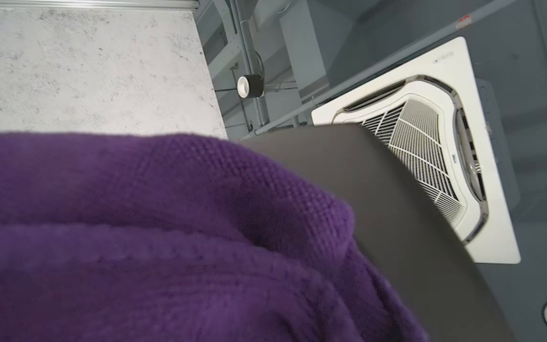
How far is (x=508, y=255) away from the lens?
1322mm

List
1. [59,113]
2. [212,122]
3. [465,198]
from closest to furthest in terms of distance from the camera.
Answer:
[59,113]
[212,122]
[465,198]

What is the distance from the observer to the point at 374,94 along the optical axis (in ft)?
5.106

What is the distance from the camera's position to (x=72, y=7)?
0.651m

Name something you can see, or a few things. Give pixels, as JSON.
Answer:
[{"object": "purple cloth", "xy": [68, 298]}]

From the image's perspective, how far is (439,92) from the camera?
4.405 feet

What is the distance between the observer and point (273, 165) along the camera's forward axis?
6.6cm

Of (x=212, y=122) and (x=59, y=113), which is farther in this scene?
(x=212, y=122)

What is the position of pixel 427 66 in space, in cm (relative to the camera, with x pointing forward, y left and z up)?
(137.8, -61.0, 39.1)

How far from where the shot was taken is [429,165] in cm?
142.6

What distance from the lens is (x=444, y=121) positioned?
4.437 feet

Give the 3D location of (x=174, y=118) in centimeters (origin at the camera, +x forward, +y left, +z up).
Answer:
(75.5, 24.1, 11.9)

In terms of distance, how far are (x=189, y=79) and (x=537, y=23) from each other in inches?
65.02

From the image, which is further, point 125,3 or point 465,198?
point 465,198

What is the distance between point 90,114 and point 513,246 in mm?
1490

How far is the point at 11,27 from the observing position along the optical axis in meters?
0.589

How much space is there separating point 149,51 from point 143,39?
0.029 metres

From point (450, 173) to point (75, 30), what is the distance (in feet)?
4.478
